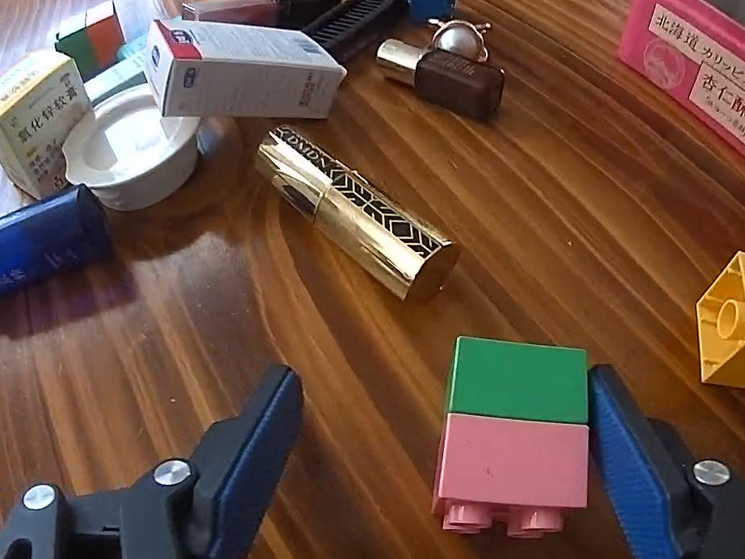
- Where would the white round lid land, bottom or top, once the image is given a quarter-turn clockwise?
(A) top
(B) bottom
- A
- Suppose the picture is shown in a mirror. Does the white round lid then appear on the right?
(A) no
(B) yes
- B
